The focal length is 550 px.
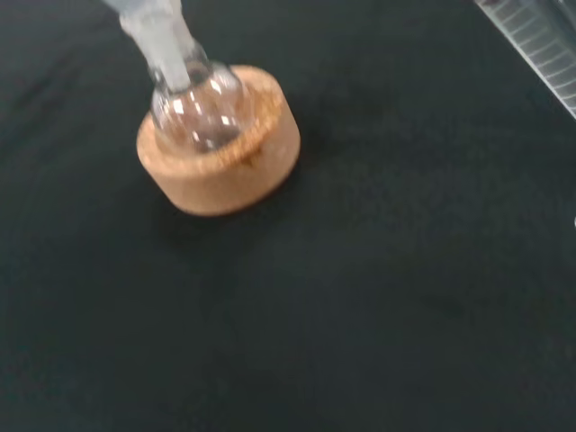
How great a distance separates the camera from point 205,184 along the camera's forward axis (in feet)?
0.848

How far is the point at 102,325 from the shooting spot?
0.828 feet

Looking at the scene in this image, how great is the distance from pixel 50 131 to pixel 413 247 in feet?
0.875

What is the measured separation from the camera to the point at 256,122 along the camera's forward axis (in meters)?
0.263

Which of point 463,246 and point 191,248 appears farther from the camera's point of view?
point 191,248

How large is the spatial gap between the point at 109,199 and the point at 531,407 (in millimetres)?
232

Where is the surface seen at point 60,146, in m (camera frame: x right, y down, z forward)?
(-0.148, -0.046, 0.358)

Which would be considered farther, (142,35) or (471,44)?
(471,44)

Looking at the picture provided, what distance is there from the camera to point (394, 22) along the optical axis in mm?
328

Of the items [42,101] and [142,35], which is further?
[42,101]

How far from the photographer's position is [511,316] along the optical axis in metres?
0.197

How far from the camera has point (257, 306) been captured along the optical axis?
23.2 cm

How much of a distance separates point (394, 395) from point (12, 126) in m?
0.333

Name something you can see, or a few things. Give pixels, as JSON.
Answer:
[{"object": "cylinder", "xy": [539, 49]}]

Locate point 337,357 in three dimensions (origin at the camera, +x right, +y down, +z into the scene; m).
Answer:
(0.018, 0.053, 0.207)

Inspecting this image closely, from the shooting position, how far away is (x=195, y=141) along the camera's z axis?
0.860 feet

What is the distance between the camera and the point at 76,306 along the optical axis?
0.265 m

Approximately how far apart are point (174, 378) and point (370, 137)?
0.146 m
